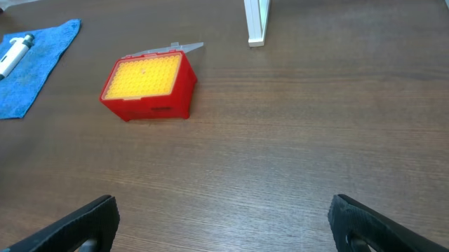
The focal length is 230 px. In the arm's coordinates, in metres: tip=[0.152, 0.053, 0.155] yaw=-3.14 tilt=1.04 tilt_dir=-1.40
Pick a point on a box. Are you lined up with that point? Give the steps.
Box: pixel (149, 87)
Where the gripper would land if it went straight down: (266, 235)
Offset right in the image ≈ -0.146 m
Offset up in the image ≈ 0.184 m
Image right, in the arm's axes = (cos(yaw), sin(yaw)) = (cos(-3.14), sin(-3.14)) = (-1.000, -0.002)
Image up, in the arm's axes = (-sin(yaw), cos(yaw)) = (0.002, -1.000)
Move = offset right × image right + offset up × image up = -0.146 × (-1.000, -0.002) + 0.184 × (0.002, -1.000) = (0.146, -0.184) m
Target = tip + move = (0.152, 0.053) + (0.146, -0.184) = (0.298, -0.131) m
Distance to move = √(0.146² + (-0.184)²) = 0.235 m
Lined up (within 0.02 m)? 0.235 ≥ 0.02, so no
